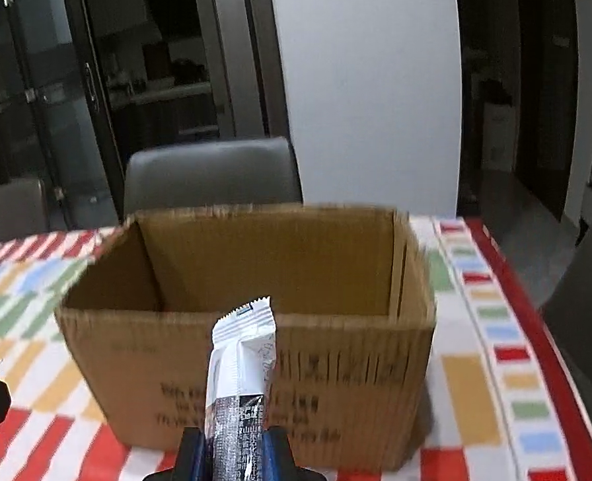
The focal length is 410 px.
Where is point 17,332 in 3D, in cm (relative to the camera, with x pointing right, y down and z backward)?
(-37.4, 10.9, -44.7)

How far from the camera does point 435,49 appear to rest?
1.18m

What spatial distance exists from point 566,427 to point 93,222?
1.94 m

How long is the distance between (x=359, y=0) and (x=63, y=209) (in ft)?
5.04

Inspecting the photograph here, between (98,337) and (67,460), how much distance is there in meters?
0.16

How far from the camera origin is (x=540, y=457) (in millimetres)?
258

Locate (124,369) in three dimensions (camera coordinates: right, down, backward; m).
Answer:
(-0.108, 0.080, -0.232)

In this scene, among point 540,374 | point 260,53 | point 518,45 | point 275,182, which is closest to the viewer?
point 540,374

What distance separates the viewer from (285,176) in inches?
30.66

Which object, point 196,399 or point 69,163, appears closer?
point 196,399

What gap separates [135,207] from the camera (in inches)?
31.90

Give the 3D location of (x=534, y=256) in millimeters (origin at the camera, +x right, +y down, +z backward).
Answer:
(1316, 17, -1973)

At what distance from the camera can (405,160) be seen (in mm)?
1370

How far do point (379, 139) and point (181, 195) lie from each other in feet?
2.60

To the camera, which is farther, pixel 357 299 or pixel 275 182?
pixel 275 182

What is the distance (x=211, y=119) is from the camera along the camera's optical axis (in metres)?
3.31

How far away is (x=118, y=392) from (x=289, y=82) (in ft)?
4.01

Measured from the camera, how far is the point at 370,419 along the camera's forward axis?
228 mm

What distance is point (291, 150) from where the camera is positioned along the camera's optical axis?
0.78 meters

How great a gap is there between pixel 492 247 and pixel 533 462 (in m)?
0.37

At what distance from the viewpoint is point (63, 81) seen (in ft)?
4.70

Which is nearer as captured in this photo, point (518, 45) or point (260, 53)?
point (260, 53)

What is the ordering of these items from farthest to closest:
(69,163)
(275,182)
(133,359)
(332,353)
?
(69,163) → (275,182) → (133,359) → (332,353)
